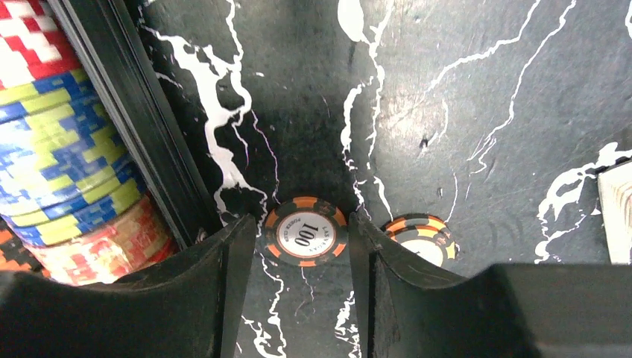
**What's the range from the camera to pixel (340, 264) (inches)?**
Maybe 6.6in.

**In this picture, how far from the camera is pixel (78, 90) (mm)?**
88mm or so.

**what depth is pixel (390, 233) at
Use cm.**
15.2cm from the camera.

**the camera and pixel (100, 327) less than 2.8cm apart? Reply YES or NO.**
NO

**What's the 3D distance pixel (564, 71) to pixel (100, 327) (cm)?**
It's about 15.6cm.

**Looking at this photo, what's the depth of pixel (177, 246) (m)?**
0.119m or so.

